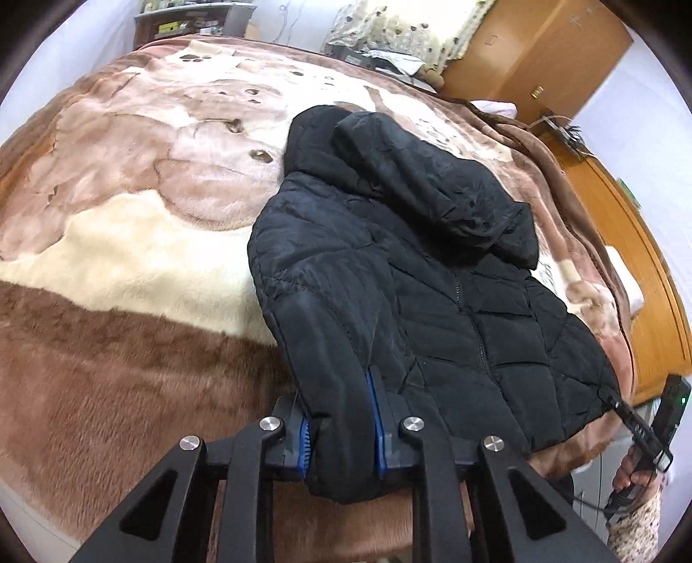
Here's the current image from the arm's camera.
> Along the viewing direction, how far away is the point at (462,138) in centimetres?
75.5
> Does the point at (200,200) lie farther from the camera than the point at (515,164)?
No.
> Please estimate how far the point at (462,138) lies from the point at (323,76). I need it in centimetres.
52.5
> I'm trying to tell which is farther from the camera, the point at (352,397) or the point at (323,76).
point at (323,76)
